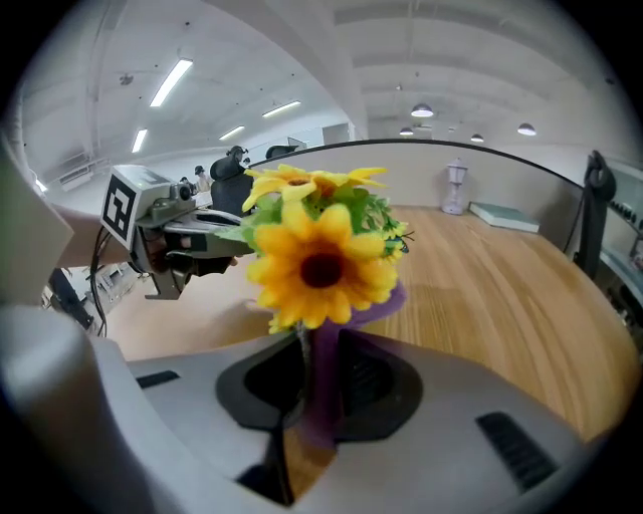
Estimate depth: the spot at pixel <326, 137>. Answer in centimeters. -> 397.8
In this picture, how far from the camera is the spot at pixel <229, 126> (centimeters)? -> 363.3
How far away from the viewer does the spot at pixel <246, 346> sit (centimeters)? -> 6.9
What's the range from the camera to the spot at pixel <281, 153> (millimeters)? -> 1146
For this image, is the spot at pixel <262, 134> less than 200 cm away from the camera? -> no
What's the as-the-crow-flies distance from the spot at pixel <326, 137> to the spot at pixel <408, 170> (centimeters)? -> 483.3
